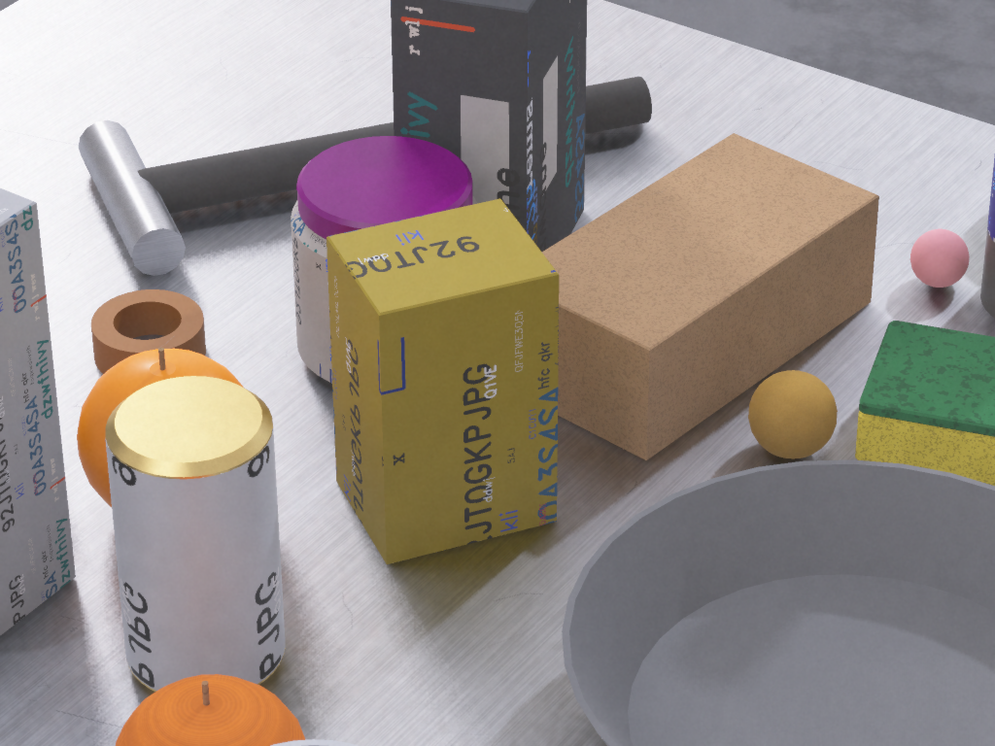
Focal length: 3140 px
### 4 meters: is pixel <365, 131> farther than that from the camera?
nope

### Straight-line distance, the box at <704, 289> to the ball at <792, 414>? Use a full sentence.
The distance separating the box at <704, 289> and the ball at <792, 414> is roughly 0.07 meters.

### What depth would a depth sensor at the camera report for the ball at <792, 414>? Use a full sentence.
From where the picture was taken, the ball at <792, 414> is about 1.39 meters away.

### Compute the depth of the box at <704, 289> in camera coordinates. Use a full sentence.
The distance from the camera to the box at <704, 289> is 1.41 meters.

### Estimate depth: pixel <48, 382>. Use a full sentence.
Measured from the camera, pixel <48, 382> is 1.28 meters away.

